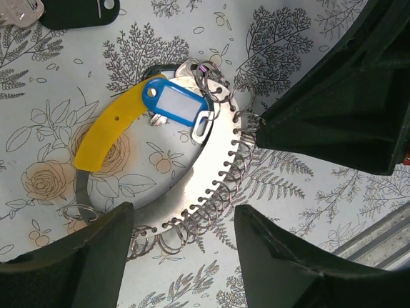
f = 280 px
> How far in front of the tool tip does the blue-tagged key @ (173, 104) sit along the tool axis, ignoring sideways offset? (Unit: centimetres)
7.1
